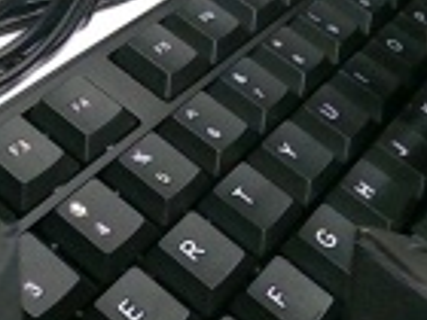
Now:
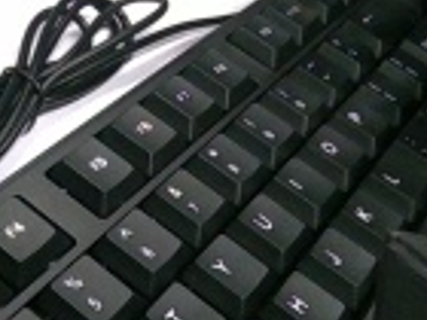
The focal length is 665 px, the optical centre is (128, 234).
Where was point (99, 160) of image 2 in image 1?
[162, 44]
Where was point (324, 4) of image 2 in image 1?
out of view
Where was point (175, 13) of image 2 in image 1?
out of view
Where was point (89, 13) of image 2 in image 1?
out of view
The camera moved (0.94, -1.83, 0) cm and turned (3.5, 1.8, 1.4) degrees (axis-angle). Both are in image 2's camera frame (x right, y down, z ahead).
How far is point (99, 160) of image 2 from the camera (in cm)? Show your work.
In image 1: (162, 44)
Lens distortion: small
With the camera's turn undone = (162, 44) rotated by (-3.5, -1.8, -1.4) degrees = (137, 87)
Parallax in y = 87 - 160 = -73 px
Pixels from centre = 87 - 234 = -147 px
Depth = (focal length * move down - pixels from centre * move ahead) / parallax = (665 * (-1.83) - (-147) * 0) / (-73) = (-1216.95 - 0) / (-73) = -1216.95 / (-73) = 16.7 cm
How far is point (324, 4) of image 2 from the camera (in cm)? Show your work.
In image 1: out of view, so can't triangulate
Estimated depth ≈ 23.1 cm
